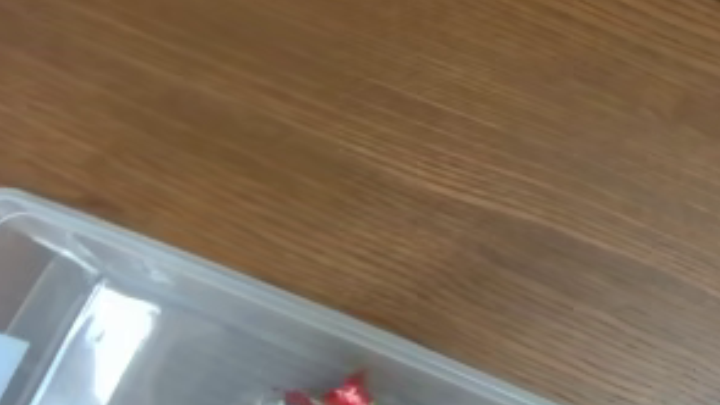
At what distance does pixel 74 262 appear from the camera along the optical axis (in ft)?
1.36

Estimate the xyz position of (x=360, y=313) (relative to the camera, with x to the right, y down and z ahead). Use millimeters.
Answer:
(1, 58, 418)

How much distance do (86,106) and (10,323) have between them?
0.14m

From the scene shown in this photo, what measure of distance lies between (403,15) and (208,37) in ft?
0.37

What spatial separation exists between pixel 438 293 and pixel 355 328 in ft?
0.34

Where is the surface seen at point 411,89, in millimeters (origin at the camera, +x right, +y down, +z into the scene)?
(31, -64, 460)

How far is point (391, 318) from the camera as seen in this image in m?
0.41

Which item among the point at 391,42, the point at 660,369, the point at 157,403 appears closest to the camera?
the point at 660,369

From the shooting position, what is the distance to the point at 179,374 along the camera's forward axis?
41.4cm

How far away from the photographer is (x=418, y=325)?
411mm

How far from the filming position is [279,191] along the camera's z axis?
0.45 metres

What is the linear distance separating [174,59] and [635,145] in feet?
0.88

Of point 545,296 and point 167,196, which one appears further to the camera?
point 167,196

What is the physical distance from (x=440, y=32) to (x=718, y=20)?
0.16 m

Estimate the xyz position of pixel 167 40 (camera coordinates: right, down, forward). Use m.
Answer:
(-0.108, -0.092, 0.494)

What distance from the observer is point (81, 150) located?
18.77 inches

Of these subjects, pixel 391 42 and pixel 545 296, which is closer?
pixel 545 296

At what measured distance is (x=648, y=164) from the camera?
0.42 m

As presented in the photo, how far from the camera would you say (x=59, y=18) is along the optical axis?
0.51m

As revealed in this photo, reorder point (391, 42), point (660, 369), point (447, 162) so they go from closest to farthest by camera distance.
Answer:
point (660, 369) < point (447, 162) < point (391, 42)

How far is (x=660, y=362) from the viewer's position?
38.3cm

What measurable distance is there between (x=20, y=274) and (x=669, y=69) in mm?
349

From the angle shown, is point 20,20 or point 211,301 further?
point 20,20
